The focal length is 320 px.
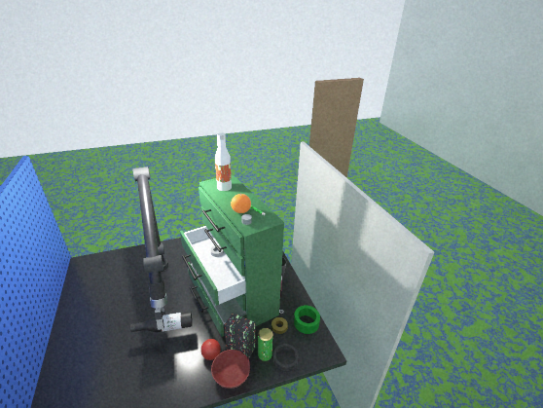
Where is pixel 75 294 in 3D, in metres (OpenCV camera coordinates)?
(-0.917, 0.426, 1.437)

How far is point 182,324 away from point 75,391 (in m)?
0.41

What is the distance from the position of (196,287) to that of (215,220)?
0.38 m

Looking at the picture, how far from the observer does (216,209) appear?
1.21 metres

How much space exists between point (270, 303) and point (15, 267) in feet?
3.10

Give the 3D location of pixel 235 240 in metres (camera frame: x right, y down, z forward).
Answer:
(-0.130, 0.130, 1.116)

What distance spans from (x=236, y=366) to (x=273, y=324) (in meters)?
0.23

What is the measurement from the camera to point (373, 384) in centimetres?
145.0

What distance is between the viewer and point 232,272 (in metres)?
1.31

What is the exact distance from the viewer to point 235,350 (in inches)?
46.61

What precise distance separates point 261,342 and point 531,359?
207.6 centimetres

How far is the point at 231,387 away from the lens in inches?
42.04

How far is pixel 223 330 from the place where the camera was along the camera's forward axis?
125.2 cm

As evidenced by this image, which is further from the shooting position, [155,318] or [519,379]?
[519,379]

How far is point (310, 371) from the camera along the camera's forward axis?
3.851 feet

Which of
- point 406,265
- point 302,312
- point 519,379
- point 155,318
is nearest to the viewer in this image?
point 406,265

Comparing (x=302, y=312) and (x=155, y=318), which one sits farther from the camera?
(x=302, y=312)

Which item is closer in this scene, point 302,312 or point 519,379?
point 302,312

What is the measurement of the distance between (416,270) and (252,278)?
0.56 metres

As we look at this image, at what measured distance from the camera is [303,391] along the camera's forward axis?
1906 millimetres

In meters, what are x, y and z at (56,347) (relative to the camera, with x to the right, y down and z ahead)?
(-0.851, 0.569, 1.212)

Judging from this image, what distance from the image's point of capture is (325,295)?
5.872ft

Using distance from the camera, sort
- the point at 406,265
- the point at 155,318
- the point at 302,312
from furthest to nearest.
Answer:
the point at 302,312, the point at 155,318, the point at 406,265
